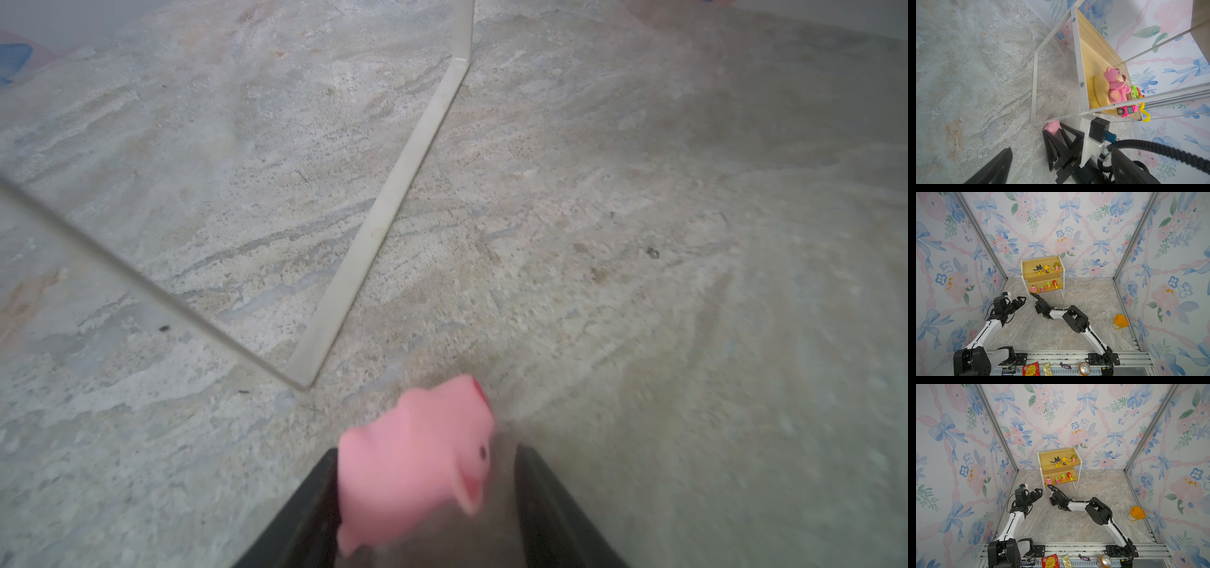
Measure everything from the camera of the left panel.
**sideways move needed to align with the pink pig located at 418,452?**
left by 0.2 cm

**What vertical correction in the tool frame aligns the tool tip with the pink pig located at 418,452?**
up by 1.7 cm

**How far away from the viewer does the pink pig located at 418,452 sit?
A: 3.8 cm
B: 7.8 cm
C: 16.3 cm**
B

